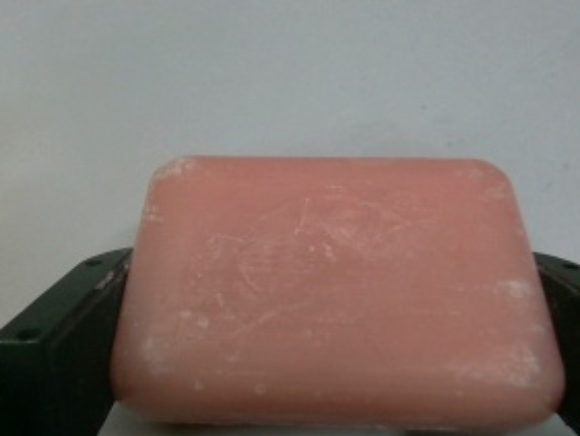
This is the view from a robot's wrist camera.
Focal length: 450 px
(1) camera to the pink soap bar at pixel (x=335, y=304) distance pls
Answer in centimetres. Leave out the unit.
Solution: 7.0
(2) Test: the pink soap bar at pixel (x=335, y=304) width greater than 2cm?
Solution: yes
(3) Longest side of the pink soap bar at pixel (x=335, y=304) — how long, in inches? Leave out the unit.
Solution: 2.7
